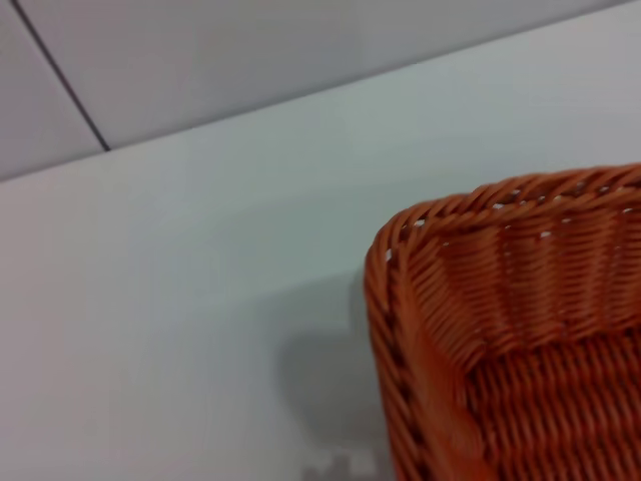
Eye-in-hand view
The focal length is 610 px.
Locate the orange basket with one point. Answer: (501, 301)
